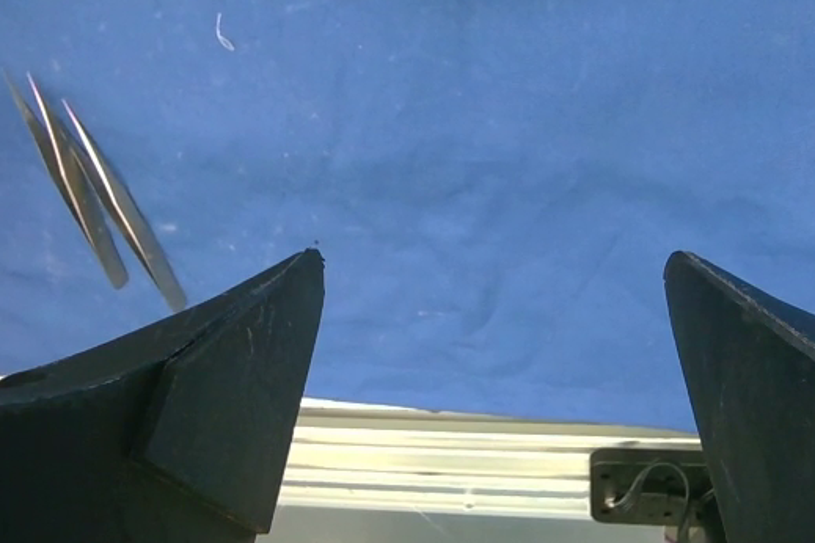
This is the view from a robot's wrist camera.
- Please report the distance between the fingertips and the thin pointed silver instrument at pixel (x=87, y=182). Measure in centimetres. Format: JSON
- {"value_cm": 25.9}
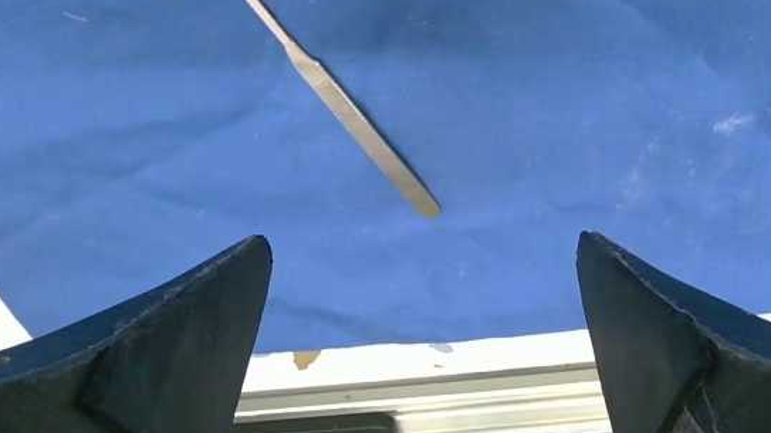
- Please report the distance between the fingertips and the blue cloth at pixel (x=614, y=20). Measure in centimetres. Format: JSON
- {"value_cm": 11.5}
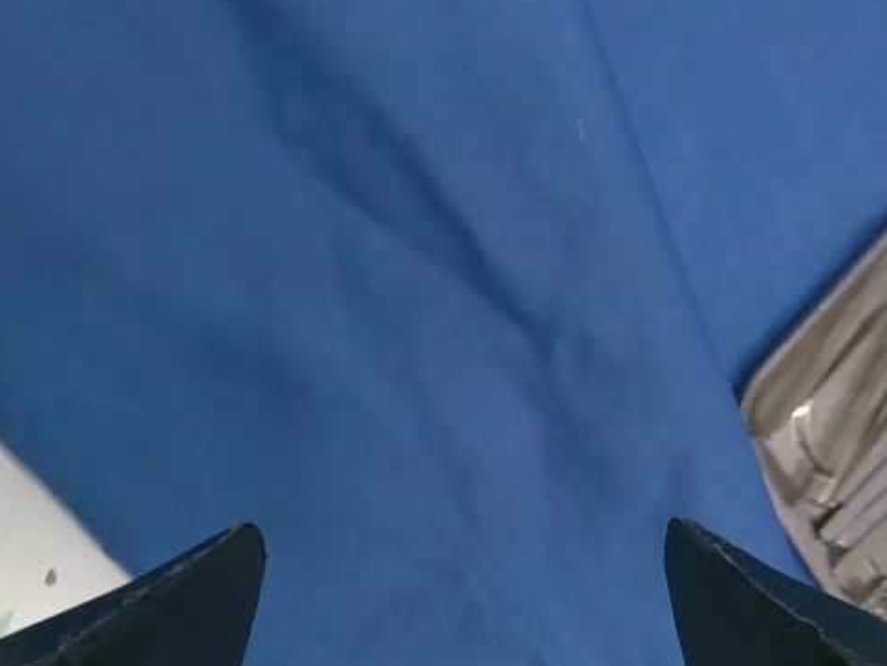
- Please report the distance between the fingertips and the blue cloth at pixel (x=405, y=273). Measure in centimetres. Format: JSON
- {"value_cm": 12.5}
